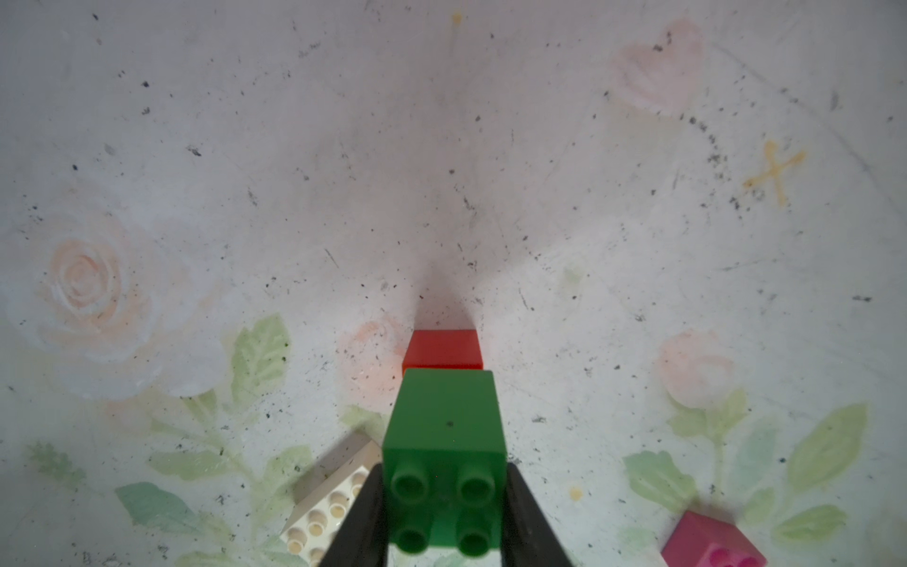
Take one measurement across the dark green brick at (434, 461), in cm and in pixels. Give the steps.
True size ≈ 3.1 cm
Opposite edges: (383, 460), (505, 463)
Size in pixels = √((505 - 383)² + (463 - 460)²) = 122 px
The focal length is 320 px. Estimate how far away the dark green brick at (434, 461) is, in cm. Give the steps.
Depth = focal length · true size / size in pixels = 320 · 3.1 / 122 = 8.1 cm
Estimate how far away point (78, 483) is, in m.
0.19
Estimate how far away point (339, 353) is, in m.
0.16
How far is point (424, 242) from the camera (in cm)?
15.0
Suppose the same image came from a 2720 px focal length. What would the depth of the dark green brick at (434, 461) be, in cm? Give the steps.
Depth = focal length · true size / size in pixels = 2720 · 3.1 / 122 = 69.1 cm
